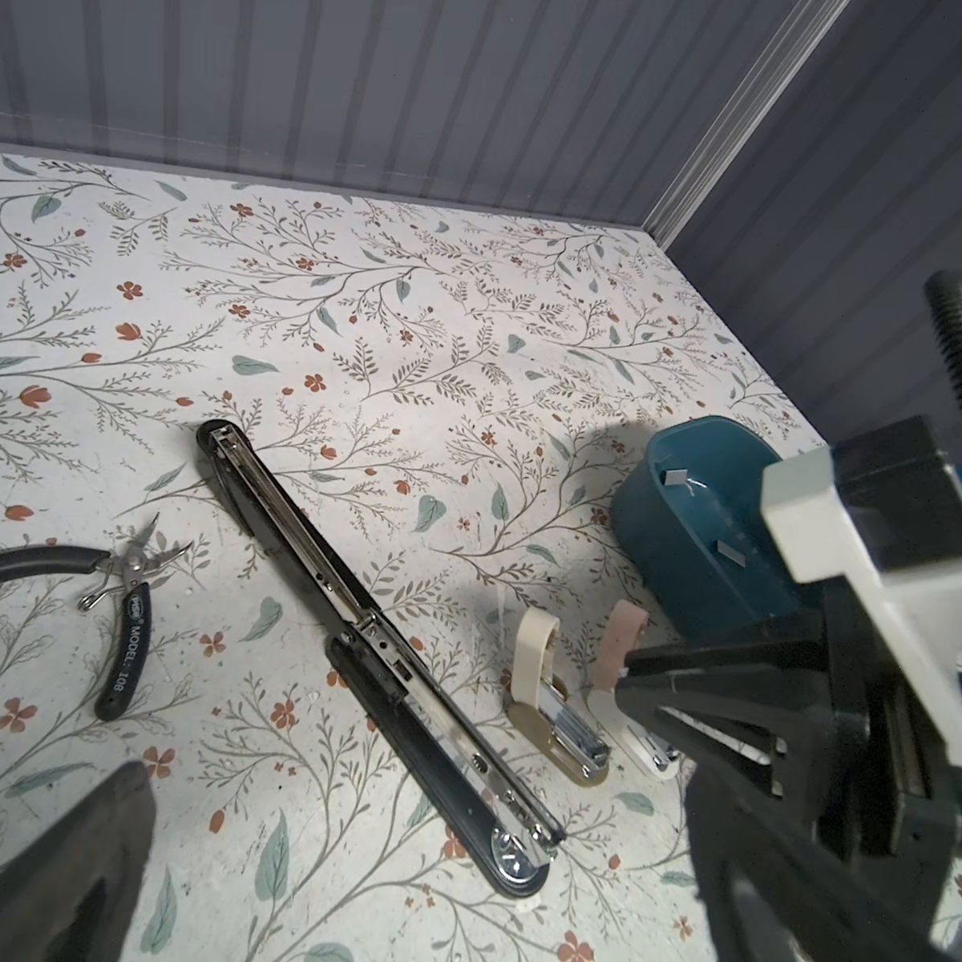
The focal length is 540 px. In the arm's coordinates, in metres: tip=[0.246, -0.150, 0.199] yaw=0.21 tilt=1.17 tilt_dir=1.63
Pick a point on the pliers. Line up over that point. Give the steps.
Pliers: pixel (115, 581)
Where the gripper would land: (269, 886)
Error right in the picture ≈ -0.096 m
Error up in the picture ≈ 0.119 m
Picture right, in the arm's axes = (cos(yaw), sin(yaw)) = (cos(0.21), sin(0.21)) = (0.978, 0.208)
Picture up, in the arm's axes = (-sin(yaw), cos(yaw)) = (-0.208, 0.978)
Move = error right × picture right + error up × picture up = -0.096 × (0.978, 0.208) + 0.119 × (-0.208, 0.978) = (-0.119, 0.096) m
Goal = tip + move = (0.246, -0.150) + (-0.119, 0.096) = (0.127, -0.054) m
Distance to move = √((-0.119)² + 0.096²) = 0.153 m
Lined up already (within 0.02 m)? 0.153 ≥ 0.02, so no
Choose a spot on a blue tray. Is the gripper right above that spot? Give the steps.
Blue tray: pixel (688, 565)
Where the gripper would land: (269, 886)
Error right in the picture ≈ 0.247 m
Error up in the picture ≈ 0.165 m
Picture right, in the arm's axes = (cos(yaw), sin(yaw)) = (cos(0.21), sin(0.21)) = (0.978, 0.208)
Picture up, in the arm's axes = (-sin(yaw), cos(yaw)) = (-0.208, 0.978)
Move = error right × picture right + error up × picture up = 0.247 × (0.978, 0.208) + 0.165 × (-0.208, 0.978) = (0.207, 0.213) m
Goal = tip + move = (0.246, -0.150) + (0.207, 0.213) = (0.453, 0.063) m
Distance to move = √(0.207² + 0.213²) = 0.297 m
Lined up (within 0.02 m)? 0.297 ≥ 0.02, so no
